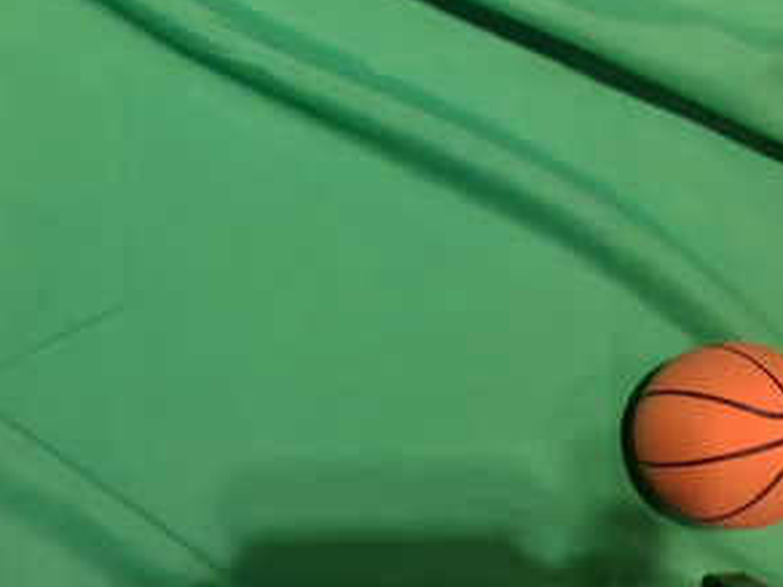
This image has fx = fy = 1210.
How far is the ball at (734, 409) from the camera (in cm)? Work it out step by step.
Actual size: about 5.7 cm
Edges: (734, 344), (734, 526)
Apparent size = 526 - 344 = 182 px
Depth = focal length * actual size / apparent size = 1210 * 5.7 / 182 = 37.9 cm
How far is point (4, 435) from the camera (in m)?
0.423
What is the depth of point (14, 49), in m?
0.422
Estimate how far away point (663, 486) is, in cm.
39.3
